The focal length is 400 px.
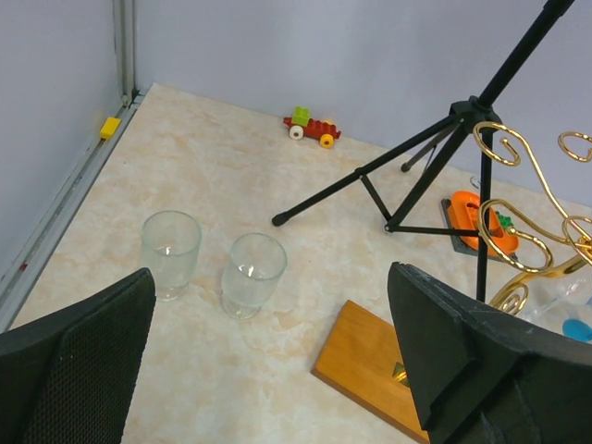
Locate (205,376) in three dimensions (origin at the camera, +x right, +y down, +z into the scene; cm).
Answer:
(-10.7, 18.4, 46.8)

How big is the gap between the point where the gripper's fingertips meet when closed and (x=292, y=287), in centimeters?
44.2

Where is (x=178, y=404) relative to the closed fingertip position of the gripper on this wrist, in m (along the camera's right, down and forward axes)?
(-0.125, 0.186, 0.291)

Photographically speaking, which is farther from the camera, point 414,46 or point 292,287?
point 414,46

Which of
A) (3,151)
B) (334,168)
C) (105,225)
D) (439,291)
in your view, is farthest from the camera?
(334,168)

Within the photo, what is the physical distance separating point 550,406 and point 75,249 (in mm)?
567

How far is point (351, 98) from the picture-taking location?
80.3 cm

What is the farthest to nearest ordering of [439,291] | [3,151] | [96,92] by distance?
[96,92] > [3,151] > [439,291]

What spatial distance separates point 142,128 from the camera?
27.78 inches

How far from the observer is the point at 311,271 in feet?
2.009

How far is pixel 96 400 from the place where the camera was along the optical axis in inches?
3.77

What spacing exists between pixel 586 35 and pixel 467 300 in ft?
2.650

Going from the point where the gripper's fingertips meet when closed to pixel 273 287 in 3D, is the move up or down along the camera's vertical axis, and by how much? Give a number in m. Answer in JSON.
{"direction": "down", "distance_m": 0.058}

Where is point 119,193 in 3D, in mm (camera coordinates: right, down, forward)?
(-271, -43, 599)

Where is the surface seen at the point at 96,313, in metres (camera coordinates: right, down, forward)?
(-0.050, 0.023, 0.097)

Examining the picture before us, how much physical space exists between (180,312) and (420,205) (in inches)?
19.86

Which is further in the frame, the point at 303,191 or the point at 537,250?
the point at 537,250

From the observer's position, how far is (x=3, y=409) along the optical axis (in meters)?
0.062

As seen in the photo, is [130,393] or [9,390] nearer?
[9,390]

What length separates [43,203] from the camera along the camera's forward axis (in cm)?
57.6

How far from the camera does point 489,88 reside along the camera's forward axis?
494 mm

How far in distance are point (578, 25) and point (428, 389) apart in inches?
31.74

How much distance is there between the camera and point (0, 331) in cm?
44.6

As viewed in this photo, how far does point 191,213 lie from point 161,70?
1.142 ft

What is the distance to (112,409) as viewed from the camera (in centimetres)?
10.5

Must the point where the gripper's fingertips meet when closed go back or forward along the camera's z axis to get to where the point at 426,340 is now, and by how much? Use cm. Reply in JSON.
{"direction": "back", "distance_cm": 3.4}

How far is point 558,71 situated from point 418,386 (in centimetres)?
82.5
